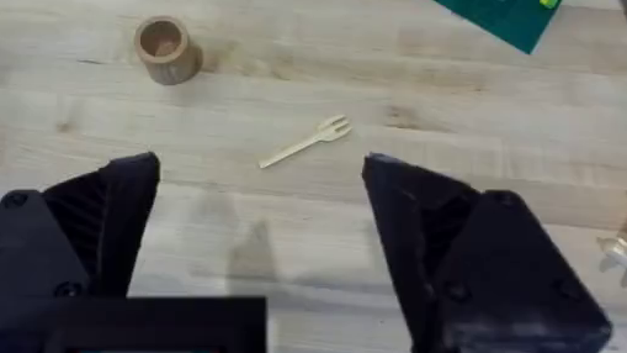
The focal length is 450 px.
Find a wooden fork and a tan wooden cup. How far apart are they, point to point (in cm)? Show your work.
Wooden fork: at (306, 143), depth ≈ 49.5 cm
Tan wooden cup: at (163, 47), depth ≈ 51.1 cm
Offset across the image ≈ 19.4 cm
Depth offset = 51.1 - 49.5 = 1.6 cm
Total distance = sqrt(offset across the image^2 + depth offset^2) = sqrt(19.4^2 + 1.6^2) = 19.5 cm
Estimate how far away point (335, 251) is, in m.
0.464
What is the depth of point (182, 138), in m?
0.504
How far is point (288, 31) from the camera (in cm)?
54.6
